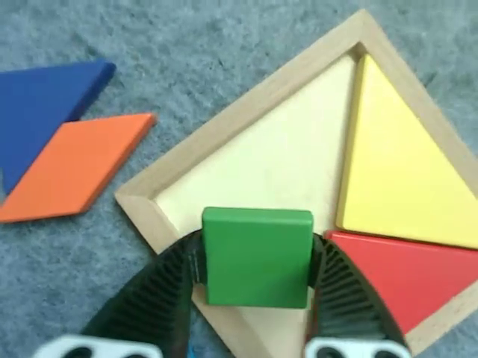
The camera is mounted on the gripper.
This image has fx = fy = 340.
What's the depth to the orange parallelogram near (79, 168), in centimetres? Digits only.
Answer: 12.8
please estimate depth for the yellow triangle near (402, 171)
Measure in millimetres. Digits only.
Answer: 130
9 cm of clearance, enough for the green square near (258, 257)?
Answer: Yes.
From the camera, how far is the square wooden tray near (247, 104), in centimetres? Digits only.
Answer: 13.1
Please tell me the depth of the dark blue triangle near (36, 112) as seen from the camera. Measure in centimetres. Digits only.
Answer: 12.8
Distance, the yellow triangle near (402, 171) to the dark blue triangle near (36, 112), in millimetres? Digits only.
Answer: 142
